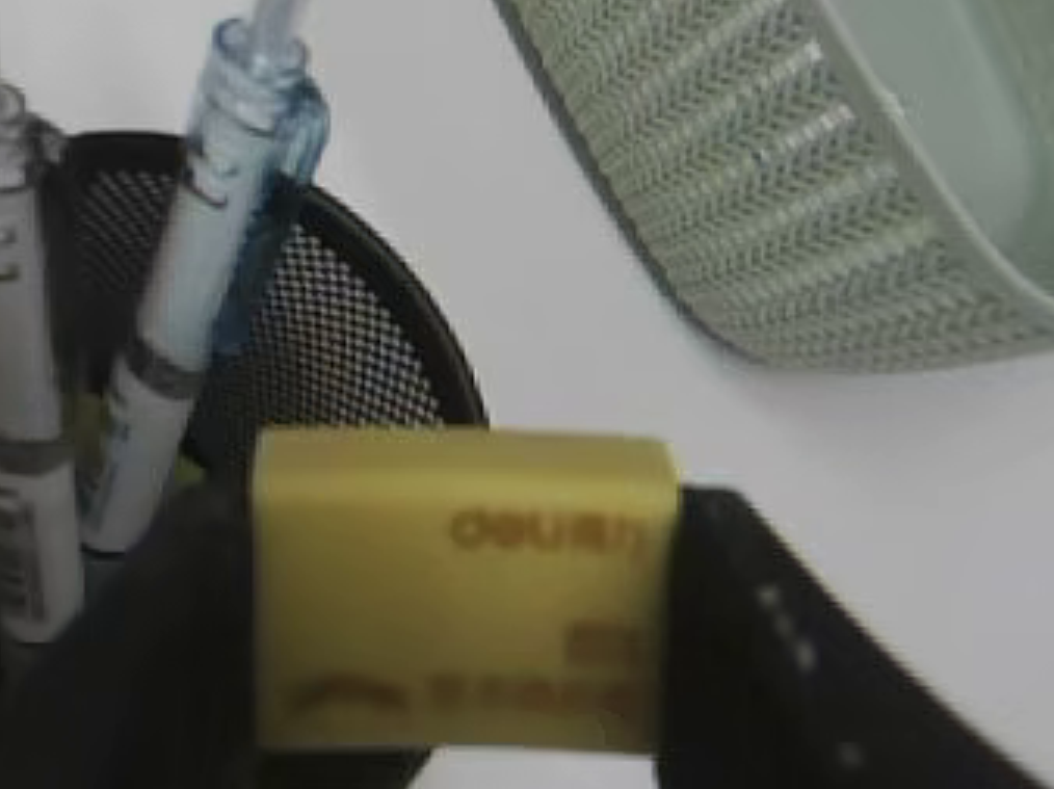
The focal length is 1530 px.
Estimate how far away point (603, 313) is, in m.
0.32
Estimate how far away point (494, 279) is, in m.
0.31
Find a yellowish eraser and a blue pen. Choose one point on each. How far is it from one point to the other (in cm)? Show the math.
Yellowish eraser: pixel (463, 584), depth ≈ 11.3 cm
Blue pen: pixel (260, 110), depth ≈ 15.5 cm
Difference across the image ≈ 4.2 cm
Depth difference = 15.5 - 11.3 = 4.2 cm
Straight-line distance = √(difference across the image² + depth difference²) = √(4.2² + 4.2²) = 5.9 cm
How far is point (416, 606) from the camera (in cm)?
11.4
